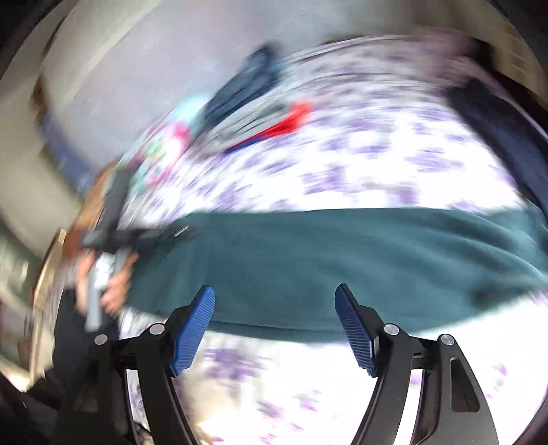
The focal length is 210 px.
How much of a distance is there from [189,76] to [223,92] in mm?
476

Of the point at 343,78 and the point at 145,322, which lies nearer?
the point at 145,322

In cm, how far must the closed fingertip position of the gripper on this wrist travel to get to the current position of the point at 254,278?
8.7

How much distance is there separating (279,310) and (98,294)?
241mm

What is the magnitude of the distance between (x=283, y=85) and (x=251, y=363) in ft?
1.57

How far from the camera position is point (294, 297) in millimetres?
186

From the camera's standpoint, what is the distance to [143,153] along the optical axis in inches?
19.13

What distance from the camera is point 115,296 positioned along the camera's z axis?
0.717ft

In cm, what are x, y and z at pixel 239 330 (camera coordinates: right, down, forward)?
(-3.5, 9.4, 18.6)

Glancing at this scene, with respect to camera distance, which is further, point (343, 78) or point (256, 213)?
point (343, 78)

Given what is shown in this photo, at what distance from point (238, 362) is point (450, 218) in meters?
0.25

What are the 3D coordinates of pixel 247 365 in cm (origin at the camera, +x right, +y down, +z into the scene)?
(-2.5, 11.7, 16.0)

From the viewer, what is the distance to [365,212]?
206 mm

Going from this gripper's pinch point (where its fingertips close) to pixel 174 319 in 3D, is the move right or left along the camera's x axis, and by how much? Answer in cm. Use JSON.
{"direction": "left", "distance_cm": 4.7}

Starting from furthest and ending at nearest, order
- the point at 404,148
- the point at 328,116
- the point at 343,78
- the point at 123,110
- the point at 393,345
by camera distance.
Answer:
the point at 123,110 > the point at 343,78 > the point at 328,116 > the point at 404,148 > the point at 393,345

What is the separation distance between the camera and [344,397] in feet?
0.38

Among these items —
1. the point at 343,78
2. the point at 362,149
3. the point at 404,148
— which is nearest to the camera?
the point at 404,148

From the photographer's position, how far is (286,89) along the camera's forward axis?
0.37 metres

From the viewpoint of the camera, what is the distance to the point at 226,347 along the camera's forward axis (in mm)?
178

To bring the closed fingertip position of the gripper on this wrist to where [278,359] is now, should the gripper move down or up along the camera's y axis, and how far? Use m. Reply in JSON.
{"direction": "down", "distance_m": 0.070}

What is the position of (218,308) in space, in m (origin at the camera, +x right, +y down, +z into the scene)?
(-0.060, 0.079, 0.207)

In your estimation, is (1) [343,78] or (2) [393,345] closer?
(2) [393,345]

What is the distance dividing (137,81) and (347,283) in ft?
3.48

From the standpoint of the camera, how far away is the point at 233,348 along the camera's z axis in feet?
0.57

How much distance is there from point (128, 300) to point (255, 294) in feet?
0.87

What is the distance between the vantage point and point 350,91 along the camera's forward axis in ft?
1.38

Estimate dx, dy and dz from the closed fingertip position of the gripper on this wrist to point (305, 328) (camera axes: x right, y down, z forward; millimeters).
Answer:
(24, 43, 34)
